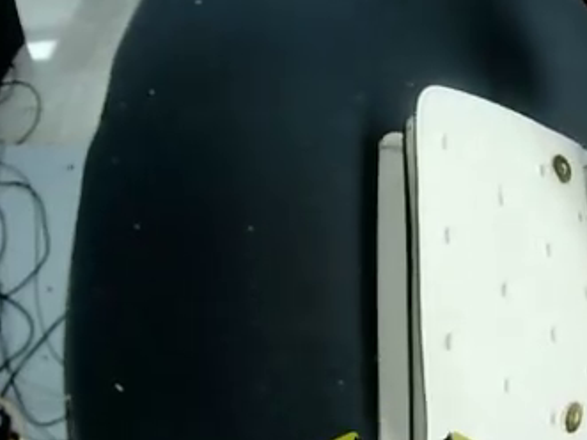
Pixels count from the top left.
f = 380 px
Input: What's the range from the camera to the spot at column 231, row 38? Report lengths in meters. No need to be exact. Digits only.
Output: 0.22
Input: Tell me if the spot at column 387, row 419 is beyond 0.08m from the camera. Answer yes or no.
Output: yes
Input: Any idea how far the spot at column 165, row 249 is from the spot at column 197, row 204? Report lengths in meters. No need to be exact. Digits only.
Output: 0.03
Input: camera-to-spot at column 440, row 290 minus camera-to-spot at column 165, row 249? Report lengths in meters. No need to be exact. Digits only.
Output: -0.02
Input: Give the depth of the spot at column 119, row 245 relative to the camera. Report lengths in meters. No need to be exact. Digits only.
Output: 0.17
